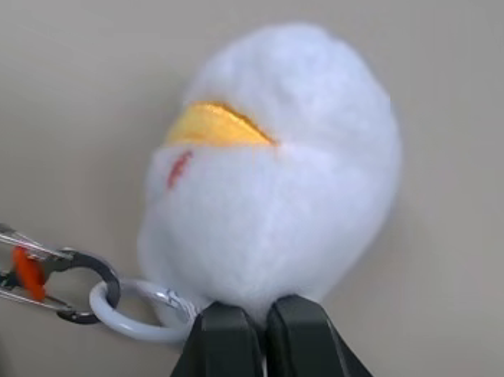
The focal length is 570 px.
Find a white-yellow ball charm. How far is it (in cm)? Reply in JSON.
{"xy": [272, 174], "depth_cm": 9.6}
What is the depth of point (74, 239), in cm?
13.4
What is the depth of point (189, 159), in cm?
10.3
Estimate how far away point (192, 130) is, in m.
0.106
